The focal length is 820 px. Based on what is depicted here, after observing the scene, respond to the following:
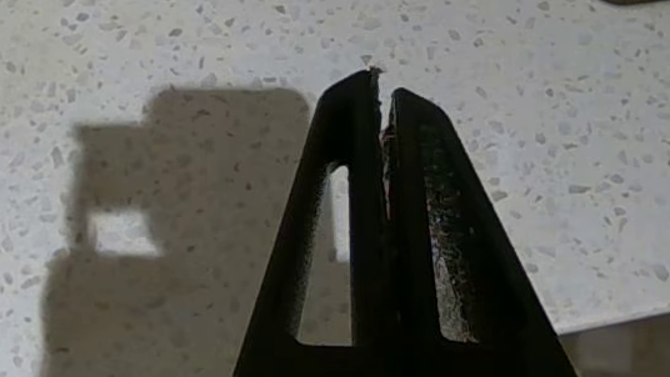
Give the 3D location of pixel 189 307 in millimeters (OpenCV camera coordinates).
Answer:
(-42, 34, 236)

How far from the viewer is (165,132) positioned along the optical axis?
0.813 feet

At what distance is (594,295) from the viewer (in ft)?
0.819

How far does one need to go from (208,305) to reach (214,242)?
18mm

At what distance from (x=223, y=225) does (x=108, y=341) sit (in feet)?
0.153

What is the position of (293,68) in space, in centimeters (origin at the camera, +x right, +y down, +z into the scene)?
(-1.4, -3.9, 25.8)

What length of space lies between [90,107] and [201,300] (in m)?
0.069

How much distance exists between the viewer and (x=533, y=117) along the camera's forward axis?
0.262 meters

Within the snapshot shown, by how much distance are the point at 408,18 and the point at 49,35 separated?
11.6 centimetres

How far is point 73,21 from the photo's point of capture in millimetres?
254

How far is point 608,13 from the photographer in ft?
0.902

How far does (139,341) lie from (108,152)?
0.189 ft

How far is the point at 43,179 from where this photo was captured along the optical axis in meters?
0.240

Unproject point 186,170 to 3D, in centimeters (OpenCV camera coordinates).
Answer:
(-4.5, -0.6, 24.5)

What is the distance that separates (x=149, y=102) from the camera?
0.250 metres

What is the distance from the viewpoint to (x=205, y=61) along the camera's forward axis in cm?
25.5

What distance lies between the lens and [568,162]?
0.260 meters

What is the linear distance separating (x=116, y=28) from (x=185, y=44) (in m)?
0.023
